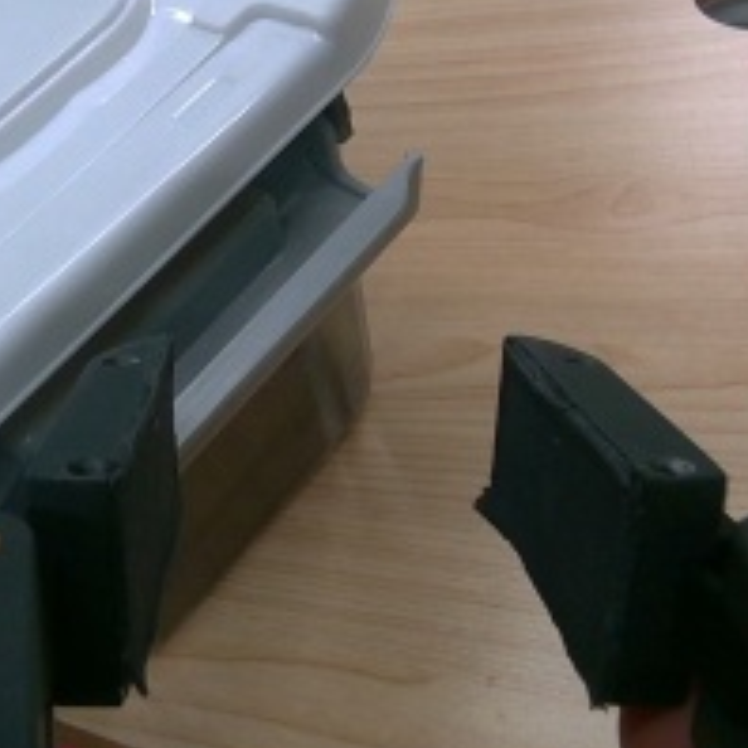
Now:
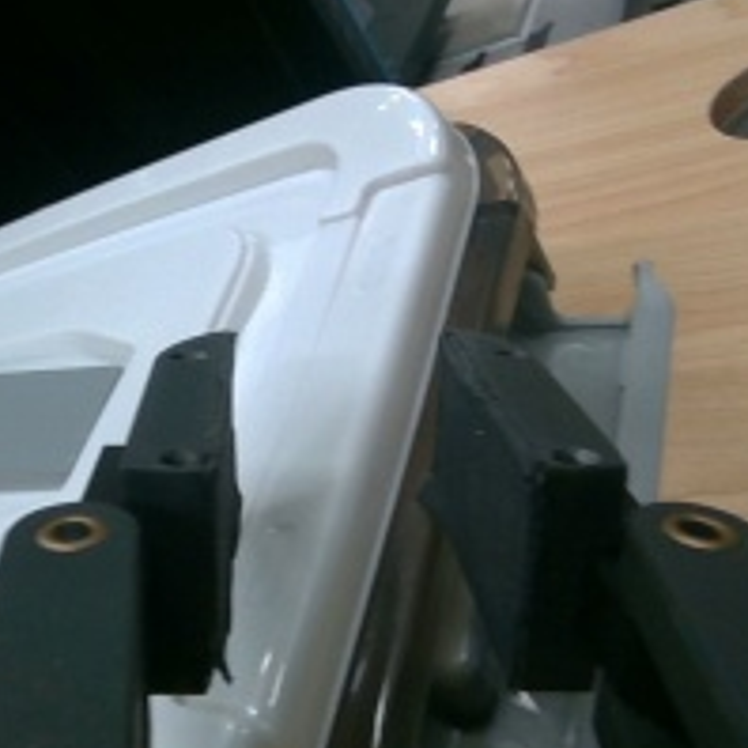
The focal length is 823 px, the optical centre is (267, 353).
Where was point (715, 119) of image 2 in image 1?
[698, 0]
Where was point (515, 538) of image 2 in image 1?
on the gripper
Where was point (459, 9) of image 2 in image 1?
out of view
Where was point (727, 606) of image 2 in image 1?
on the gripper
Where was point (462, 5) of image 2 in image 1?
out of view
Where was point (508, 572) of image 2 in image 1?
on the gripper
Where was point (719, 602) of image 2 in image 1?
on the gripper
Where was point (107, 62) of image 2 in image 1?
out of view
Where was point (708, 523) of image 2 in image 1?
on the gripper
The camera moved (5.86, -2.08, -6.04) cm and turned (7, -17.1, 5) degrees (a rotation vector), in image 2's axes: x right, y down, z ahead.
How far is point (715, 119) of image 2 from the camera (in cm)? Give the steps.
In image 1: (698, 0)
Lens distortion: small
Without the rotation = (698, 0) rotated by (-7, 17.1, -5) degrees = (1006, -5)
Shift in x = 1006 - 715 = 291 px
Pixels from centre = 1006 - 267 = 739 px
Depth = (focal length × move right - pixels from centre × move ahead) / shift = (823 × 5.86 - 739 × (-6.04)) / 291 = (4822.78 - (-4463.56)) / 291 = 9286.34 / 291 = 31.9 cm
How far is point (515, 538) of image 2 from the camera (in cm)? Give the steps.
In image 1: it moves with the camera, so can't triangulate
Depth ≈ 7.9 cm
